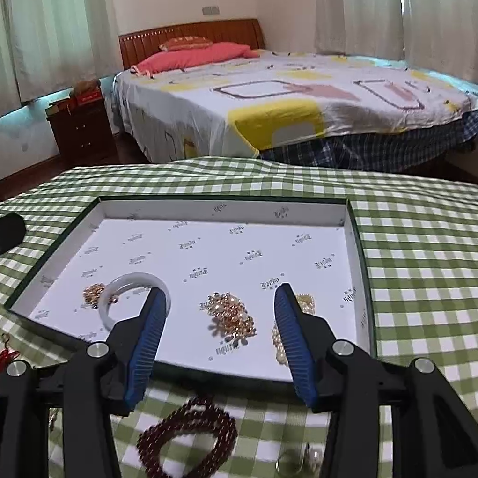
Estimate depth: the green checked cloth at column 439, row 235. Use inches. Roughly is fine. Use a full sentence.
The green checked cloth at column 439, row 235 sits 11 inches from the camera.

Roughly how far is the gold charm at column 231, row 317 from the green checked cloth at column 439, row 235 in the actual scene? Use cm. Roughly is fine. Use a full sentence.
The estimated distance from the green checked cloth at column 439, row 235 to the gold charm at column 231, row 317 is 27 centimeters.

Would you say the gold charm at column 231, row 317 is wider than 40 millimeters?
no

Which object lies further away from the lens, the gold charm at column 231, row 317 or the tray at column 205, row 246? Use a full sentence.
Comparing how far the gold charm at column 231, row 317 and the tray at column 205, row 246 are from the camera, the farther is the tray.

